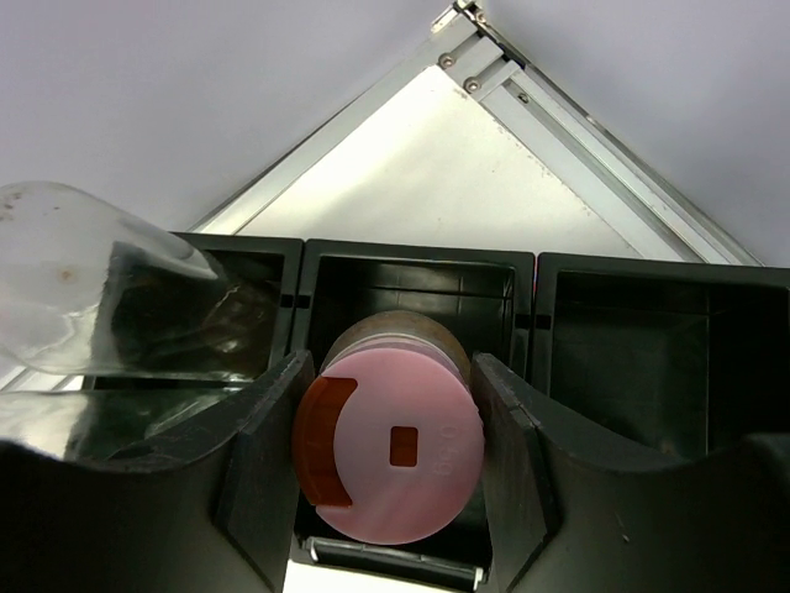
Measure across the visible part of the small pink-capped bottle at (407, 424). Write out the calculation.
Real size ≈ 4.4 cm
Endpoints: (292, 449), (476, 410)
Apparent size = sqrt((476 - 292)^2 + (449 - 410)^2) = 188 px
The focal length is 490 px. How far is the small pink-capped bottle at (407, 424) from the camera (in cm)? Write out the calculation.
Depth = focal length * real size / apparent size = 490 * 4.4 / 188 = 11.5 cm
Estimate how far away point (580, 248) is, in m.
0.314
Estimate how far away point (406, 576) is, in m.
0.259
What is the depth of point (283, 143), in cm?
37.4
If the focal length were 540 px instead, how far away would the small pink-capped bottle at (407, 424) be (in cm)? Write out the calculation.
Depth = focal length * real size / apparent size = 540 * 4.4 / 188 = 12.6 cm
